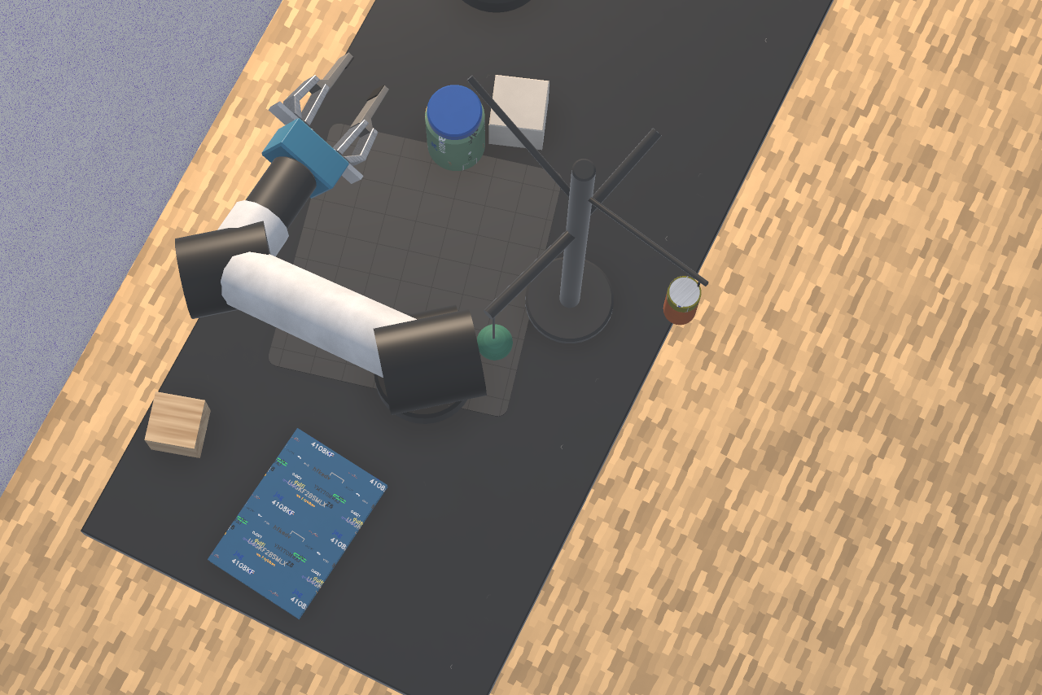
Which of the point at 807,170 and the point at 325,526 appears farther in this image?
the point at 807,170

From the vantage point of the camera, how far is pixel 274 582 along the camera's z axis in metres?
2.492

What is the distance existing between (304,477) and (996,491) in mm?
1339

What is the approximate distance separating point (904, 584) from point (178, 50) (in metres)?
1.362

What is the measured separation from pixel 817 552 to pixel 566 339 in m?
0.980

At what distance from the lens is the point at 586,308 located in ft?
8.445

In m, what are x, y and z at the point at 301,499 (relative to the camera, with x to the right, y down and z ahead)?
(-0.251, 0.173, 2.517)

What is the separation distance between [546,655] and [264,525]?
944 millimetres

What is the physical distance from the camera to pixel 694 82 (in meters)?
2.666

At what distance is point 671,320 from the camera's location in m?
2.197

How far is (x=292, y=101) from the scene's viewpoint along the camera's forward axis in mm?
2415

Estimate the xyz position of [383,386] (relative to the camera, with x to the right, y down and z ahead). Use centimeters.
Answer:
(-15.8, 4.4, 252.6)

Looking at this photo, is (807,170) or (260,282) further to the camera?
(807,170)

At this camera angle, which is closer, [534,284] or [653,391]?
[534,284]

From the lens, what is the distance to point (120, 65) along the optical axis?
3.032 metres

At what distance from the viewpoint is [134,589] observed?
3.372 meters

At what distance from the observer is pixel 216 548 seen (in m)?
2.502
